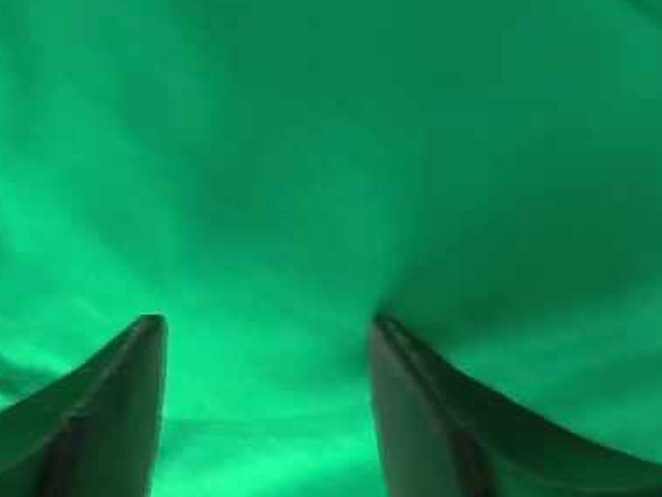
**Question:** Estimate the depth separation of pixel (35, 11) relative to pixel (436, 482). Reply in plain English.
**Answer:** That's about 3.9 cm.

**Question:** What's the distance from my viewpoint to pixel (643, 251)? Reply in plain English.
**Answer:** Approximately 13.6 cm.

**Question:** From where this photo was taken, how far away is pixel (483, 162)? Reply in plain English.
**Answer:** Depth: 13.3 cm.

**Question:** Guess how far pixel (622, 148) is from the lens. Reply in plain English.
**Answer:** It's roughly 12.6 cm from the lens.

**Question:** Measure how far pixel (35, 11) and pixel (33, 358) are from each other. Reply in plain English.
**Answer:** It comes to 10.7 cm.

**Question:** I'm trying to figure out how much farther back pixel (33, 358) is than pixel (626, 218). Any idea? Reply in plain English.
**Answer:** Roughly 6.0 cm.

